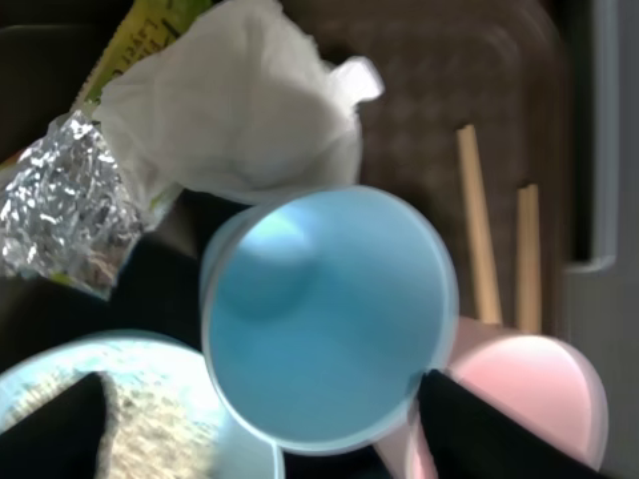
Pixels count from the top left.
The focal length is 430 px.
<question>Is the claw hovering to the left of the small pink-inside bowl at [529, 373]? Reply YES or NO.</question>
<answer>YES</answer>
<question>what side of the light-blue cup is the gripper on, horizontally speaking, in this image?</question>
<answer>left</answer>
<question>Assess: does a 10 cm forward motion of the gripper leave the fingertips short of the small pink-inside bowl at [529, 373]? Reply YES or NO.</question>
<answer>NO</answer>
